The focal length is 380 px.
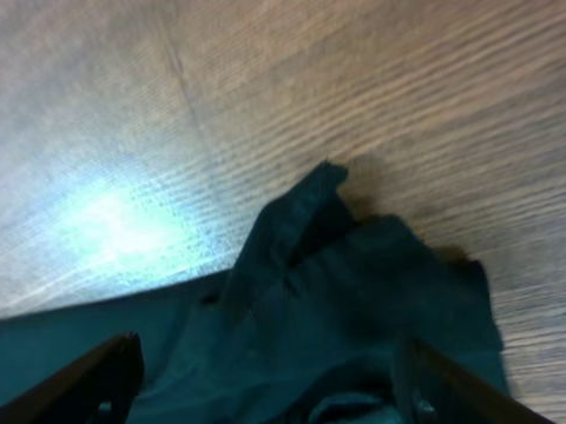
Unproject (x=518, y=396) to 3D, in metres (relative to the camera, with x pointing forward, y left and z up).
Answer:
(0.144, -0.087, -0.068)

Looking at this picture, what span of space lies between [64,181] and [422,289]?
0.634 feet

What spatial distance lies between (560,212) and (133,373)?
0.468ft

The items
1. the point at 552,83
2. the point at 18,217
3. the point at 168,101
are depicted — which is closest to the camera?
the point at 552,83

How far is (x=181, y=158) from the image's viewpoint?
18.3 centimetres

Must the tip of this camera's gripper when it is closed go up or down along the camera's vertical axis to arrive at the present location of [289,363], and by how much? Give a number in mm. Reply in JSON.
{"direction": "down", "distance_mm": 22}

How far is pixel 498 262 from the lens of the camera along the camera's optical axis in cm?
14.1

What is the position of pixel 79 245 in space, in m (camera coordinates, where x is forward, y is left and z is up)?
(0.212, 0.116, -0.019)

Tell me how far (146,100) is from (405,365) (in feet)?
0.54

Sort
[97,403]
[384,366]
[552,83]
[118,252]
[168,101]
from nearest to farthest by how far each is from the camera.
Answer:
1. [97,403]
2. [552,83]
3. [384,366]
4. [168,101]
5. [118,252]

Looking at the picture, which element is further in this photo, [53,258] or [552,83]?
[53,258]

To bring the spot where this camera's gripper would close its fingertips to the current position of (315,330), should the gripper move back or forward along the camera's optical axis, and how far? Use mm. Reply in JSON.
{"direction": "forward", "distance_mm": 44}

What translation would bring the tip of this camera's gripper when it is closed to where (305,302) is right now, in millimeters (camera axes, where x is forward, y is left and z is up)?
(43, -12, 2)

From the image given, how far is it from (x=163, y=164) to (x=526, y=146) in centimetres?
15.2

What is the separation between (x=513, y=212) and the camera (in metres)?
0.14

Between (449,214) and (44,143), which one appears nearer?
(449,214)

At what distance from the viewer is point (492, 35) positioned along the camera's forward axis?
13.4cm

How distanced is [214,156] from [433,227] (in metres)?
0.10

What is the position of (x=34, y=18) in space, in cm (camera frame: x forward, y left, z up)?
(20.6, 13.9, 10.9)

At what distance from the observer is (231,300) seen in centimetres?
14.3

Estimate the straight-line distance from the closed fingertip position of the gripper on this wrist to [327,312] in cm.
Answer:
4.8

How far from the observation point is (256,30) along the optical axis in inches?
6.41

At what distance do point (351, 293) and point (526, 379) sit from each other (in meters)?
0.07

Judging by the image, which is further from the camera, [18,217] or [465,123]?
[18,217]

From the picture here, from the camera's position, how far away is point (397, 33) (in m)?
0.14

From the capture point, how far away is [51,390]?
6.1 cm

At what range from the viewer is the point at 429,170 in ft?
0.48
